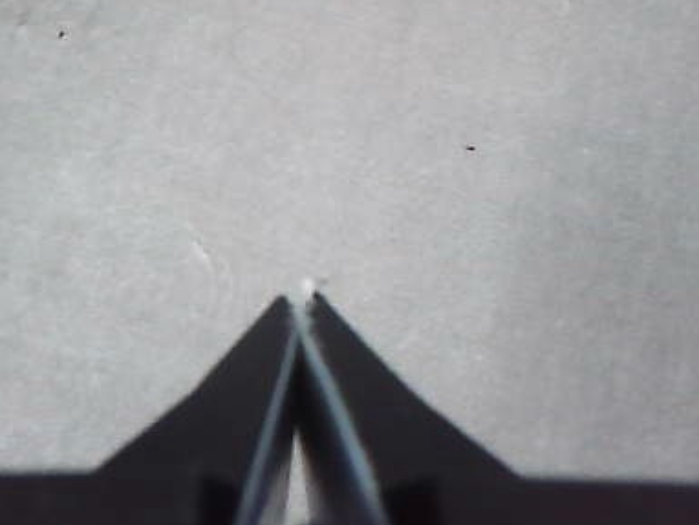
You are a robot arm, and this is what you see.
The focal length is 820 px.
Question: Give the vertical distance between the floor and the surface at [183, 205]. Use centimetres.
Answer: approximately 0.0 centimeters

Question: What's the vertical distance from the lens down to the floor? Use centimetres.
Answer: approximately 41.6 centimeters

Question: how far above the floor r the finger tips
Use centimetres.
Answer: approximately 28.4 centimeters

